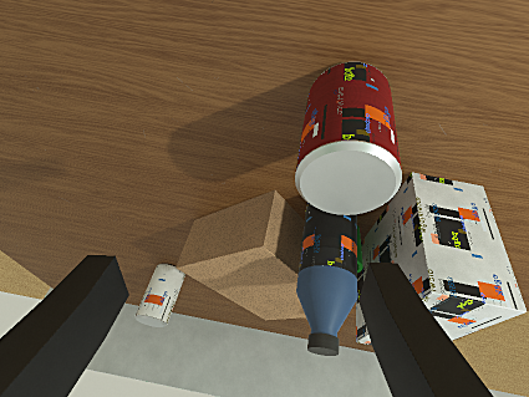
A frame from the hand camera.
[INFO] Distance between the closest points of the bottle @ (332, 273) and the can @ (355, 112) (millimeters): 79
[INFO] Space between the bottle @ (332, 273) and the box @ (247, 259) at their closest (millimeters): 22
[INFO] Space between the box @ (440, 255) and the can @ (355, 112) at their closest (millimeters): 80
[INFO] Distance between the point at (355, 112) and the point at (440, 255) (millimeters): 158
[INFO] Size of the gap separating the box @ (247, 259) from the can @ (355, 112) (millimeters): 115
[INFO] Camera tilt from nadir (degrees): 51
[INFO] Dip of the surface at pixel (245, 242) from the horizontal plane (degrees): 90
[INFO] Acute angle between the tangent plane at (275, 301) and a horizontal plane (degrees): 0
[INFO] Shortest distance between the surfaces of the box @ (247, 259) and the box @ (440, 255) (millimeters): 34
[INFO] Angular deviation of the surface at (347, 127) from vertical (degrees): 0
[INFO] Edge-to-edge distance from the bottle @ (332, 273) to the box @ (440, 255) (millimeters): 36
